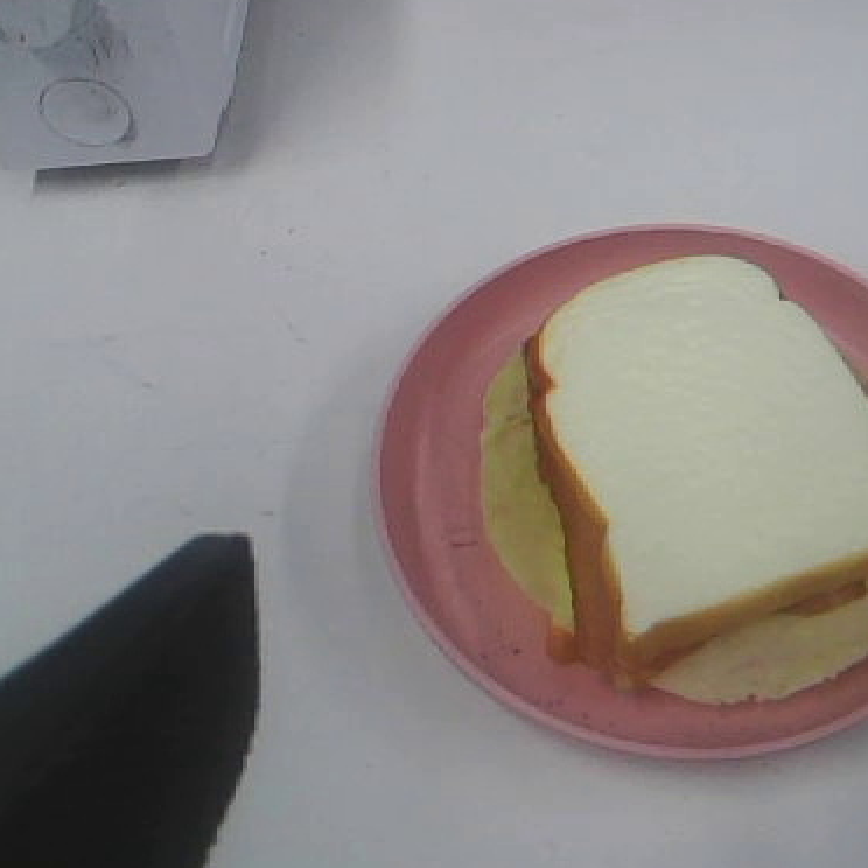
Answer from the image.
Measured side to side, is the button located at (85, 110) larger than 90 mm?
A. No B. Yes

A. No

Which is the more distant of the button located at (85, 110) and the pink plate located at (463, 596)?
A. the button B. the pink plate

A. the button

